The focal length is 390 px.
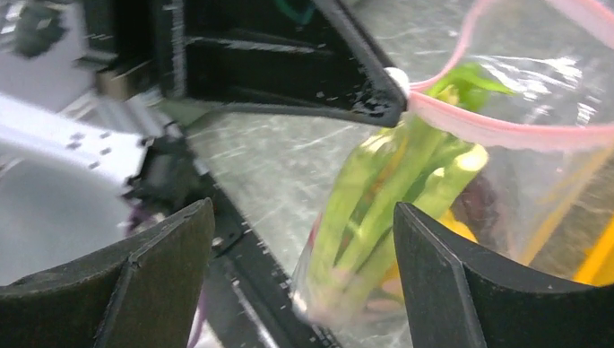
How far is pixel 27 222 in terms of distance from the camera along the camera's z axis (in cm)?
61.7

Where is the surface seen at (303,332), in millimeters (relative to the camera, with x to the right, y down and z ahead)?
(-4, 198, 494)

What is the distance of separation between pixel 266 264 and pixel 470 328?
47.3 centimetres

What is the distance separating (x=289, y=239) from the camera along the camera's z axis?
0.539m

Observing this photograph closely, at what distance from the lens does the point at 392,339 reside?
0.475 metres

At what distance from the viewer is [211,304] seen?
522 millimetres

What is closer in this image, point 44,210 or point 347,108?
point 347,108

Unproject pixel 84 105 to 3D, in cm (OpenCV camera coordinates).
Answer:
(-38.7, -12.0, 68.2)

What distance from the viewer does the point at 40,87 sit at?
660 millimetres

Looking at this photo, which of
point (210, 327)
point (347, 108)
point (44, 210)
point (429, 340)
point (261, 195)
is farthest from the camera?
point (44, 210)

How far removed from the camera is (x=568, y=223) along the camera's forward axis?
48.2 cm

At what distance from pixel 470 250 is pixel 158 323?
80 millimetres

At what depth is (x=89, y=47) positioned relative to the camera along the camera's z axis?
0.118m

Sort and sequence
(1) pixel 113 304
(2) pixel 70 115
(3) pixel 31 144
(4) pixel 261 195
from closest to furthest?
1. (1) pixel 113 304
2. (3) pixel 31 144
3. (4) pixel 261 195
4. (2) pixel 70 115

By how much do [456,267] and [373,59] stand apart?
0.079m

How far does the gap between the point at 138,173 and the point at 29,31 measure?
0.197 metres

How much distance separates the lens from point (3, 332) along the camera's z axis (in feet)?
0.175

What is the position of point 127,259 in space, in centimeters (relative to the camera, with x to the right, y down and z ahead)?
(-4.0, 1.9, 8.9)

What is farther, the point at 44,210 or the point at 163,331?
the point at 44,210

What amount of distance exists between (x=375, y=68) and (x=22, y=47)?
18.29 inches

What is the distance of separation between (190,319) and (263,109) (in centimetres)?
7.5

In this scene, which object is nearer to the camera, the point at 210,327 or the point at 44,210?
the point at 210,327

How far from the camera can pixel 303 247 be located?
533mm
